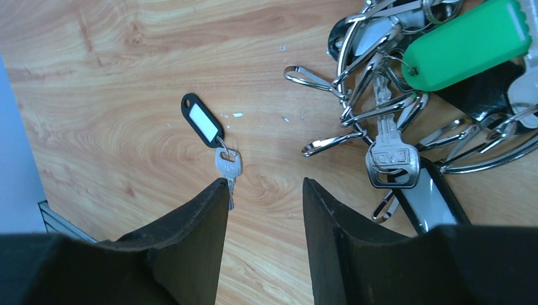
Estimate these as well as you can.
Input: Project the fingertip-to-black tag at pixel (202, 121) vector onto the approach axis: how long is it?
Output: I'd say 6.4 centimeters.
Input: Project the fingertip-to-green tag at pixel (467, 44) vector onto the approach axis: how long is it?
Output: I'd say 1.1 centimeters.
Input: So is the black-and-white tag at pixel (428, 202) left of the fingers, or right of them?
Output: Confirmed: right.
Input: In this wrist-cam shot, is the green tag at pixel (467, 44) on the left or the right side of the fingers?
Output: Looks like right.
